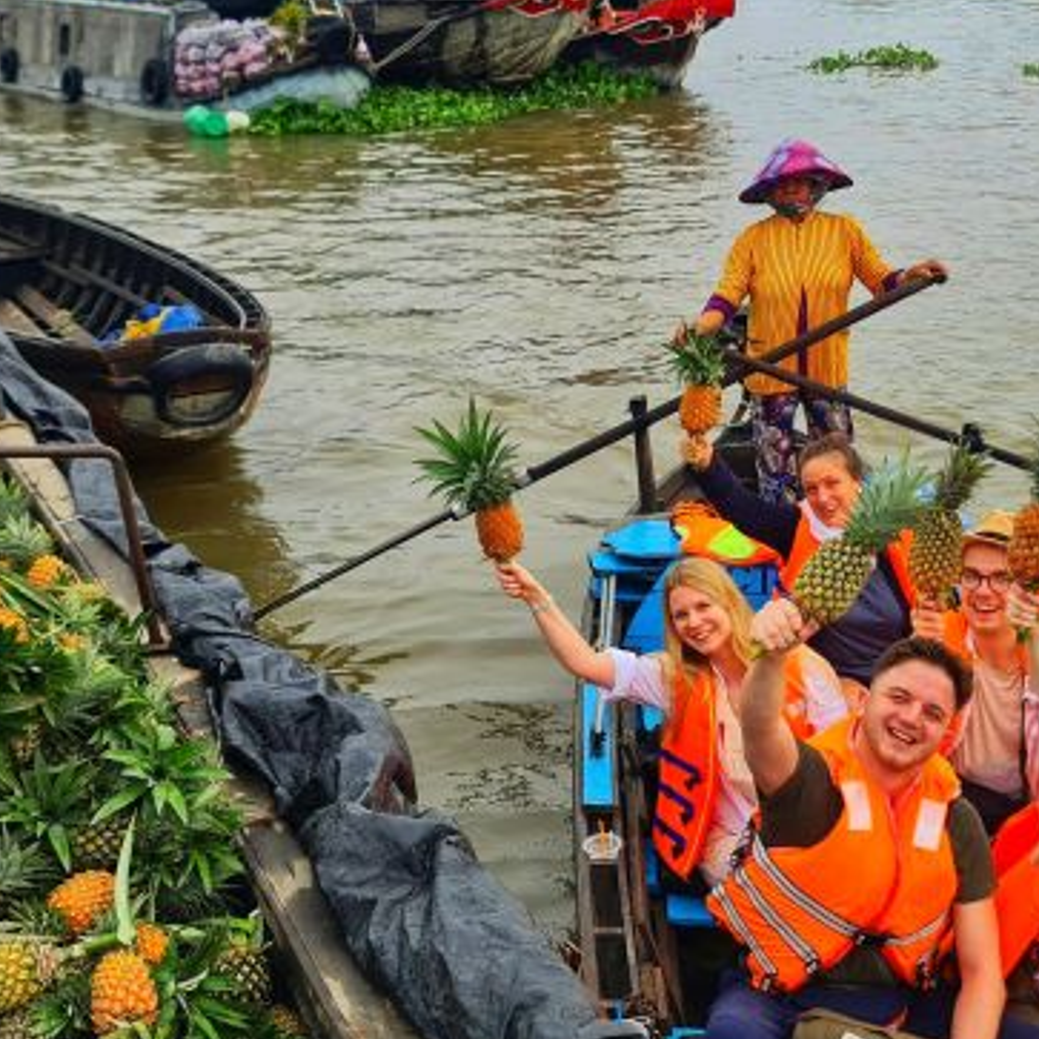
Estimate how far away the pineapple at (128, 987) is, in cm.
330.7
